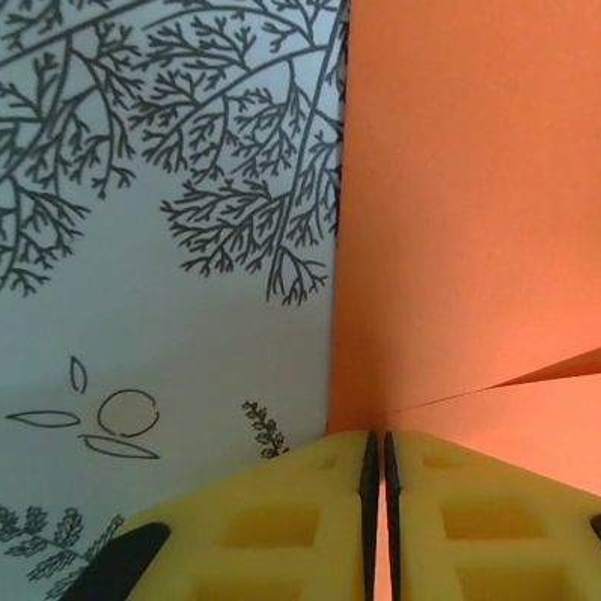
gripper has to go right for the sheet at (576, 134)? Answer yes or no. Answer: Yes
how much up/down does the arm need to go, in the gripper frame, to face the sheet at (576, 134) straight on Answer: Up by 4.7 cm
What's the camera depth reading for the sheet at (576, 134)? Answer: ~9.1 cm
